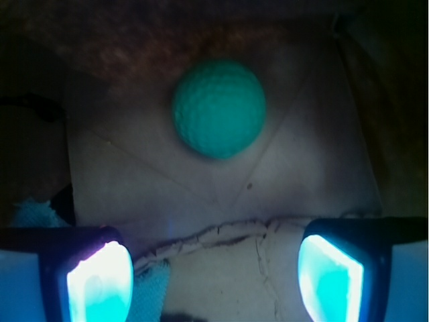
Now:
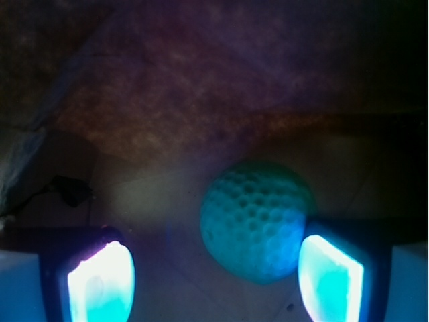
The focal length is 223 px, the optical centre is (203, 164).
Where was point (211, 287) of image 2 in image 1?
[186, 180]
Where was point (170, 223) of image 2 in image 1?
[145, 133]
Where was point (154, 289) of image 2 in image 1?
[138, 189]
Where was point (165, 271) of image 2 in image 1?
[146, 173]
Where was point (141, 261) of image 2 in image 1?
[123, 168]
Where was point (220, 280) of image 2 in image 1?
[193, 173]
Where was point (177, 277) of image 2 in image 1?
[157, 176]
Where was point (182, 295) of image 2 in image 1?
[163, 190]
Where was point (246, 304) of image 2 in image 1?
[215, 189]
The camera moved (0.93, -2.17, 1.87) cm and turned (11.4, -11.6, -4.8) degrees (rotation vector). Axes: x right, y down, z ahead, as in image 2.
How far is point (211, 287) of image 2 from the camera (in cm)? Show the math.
Same point in image 1: (186, 180)
Lens distortion: small
Without the rotation = (186, 180) rotated by (-11.4, 11.6, 4.8) degrees = (228, 227)
Parallax in y = 227 - 287 = -60 px
Pixels from centre = 227 - 164 = 63 px
Depth = (focal length * move down - pixels from centre * move ahead) / parallax = (223 * (-2.17) - 63 * 1.87) / (-60) = (-483.91 - 117.81) / (-60) = -601.72 / (-60) = 10.0 cm
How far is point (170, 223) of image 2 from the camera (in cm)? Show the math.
Same point in image 1: (145, 133)
Lens distortion: small
Without the rotation = (145, 133) rotated by (-11.4, 11.6, 4.8) degrees = (193, 175)
Parallax in y = 175 - 223 = -48 px
Pixels from centre = 175 - 164 = 11 px
Depth = (focal length * move down - pixels from centre * move ahead) / parallax = (223 * (-2.17) - 11 * 1.87) / (-48) = (-483.91 - 20.57) / (-48) = -504.48 / (-48) = 10.5 cm
